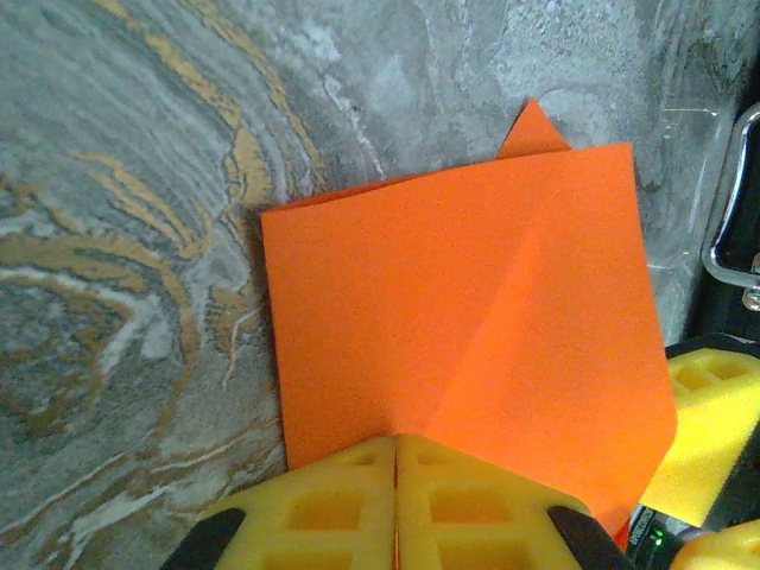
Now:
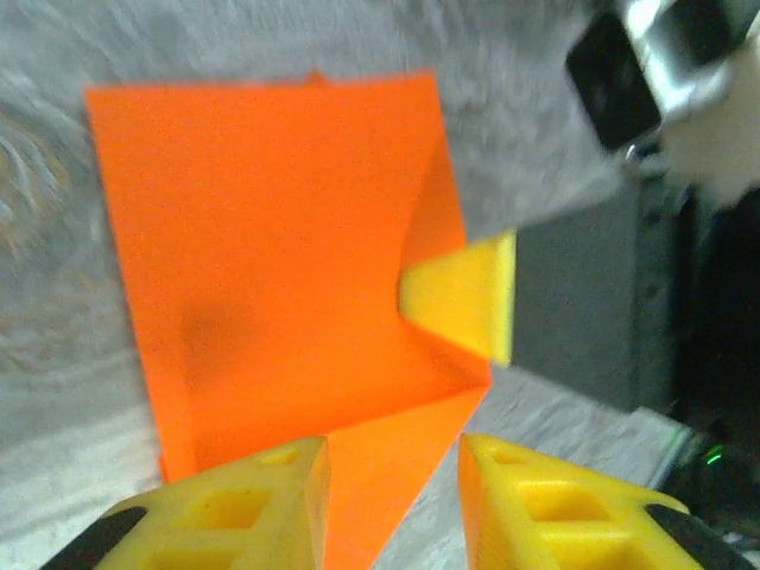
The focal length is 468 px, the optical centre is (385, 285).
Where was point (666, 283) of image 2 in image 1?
out of view
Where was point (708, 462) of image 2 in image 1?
[656, 543]
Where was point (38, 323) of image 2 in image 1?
[230, 462]
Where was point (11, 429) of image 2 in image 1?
out of view
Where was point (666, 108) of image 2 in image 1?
out of view
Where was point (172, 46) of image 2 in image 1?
[489, 42]
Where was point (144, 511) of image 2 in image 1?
on the gripper
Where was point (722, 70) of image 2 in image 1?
out of view
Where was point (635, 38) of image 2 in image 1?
out of view
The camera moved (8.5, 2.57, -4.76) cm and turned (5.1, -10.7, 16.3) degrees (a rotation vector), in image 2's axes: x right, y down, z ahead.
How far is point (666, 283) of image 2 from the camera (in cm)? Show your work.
Match in image 1: out of view, so can't triangulate
Depth by eye ~ 12.4 cm
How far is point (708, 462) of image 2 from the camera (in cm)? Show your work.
Match in image 1: (656, 543)
Lens distortion: small
Corrected for the turn = (656, 543) rotated by (-5.1, 10.7, -16.3) degrees = (895, 526)
Parallax in x = 895 - 708 = 187 px
Pixels from centre = 895 - 385 = 510 px
Depth = (focal length * move right - pixels from centre * move ahead) / parallax = (468 * 8.5 - 510 * (-4.76)) / 187 = (3978 - (-2427.6)) / 187 = 6405.6 / 187 = 34.3 cm
